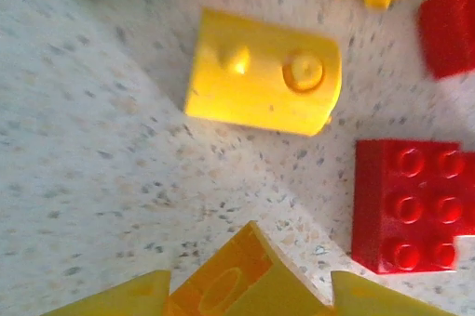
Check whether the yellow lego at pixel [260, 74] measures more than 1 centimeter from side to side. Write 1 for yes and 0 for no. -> 1
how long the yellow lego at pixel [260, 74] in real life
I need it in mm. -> 43 millimeters
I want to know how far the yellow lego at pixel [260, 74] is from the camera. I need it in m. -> 0.103 meters
